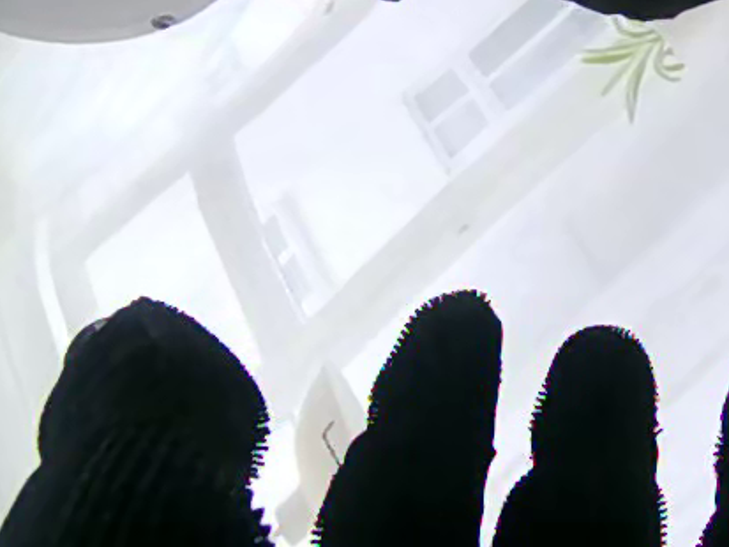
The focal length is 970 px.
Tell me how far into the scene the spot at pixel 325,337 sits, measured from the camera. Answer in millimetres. 668 mm
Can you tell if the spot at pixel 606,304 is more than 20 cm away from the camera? yes
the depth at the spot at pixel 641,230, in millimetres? 535 mm
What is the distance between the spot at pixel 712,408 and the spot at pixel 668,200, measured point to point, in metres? 0.122 m
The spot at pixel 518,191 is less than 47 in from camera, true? yes
